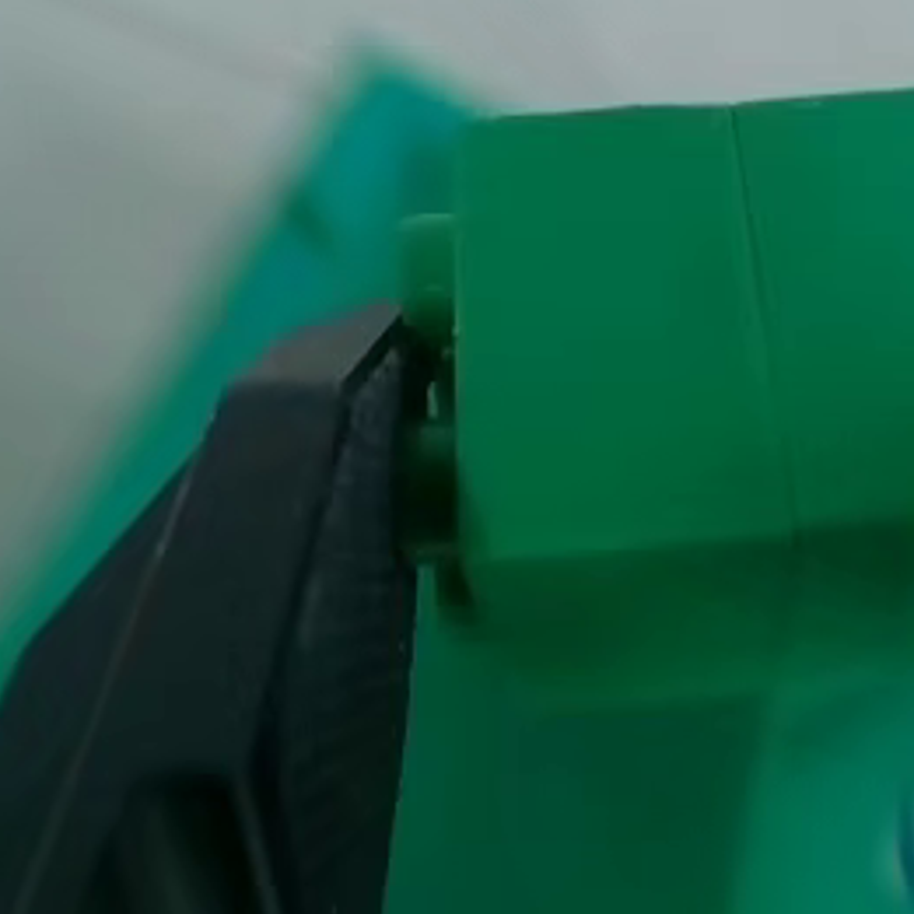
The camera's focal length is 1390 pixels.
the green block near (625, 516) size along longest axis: 0.04 meters
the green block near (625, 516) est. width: 0.02 meters
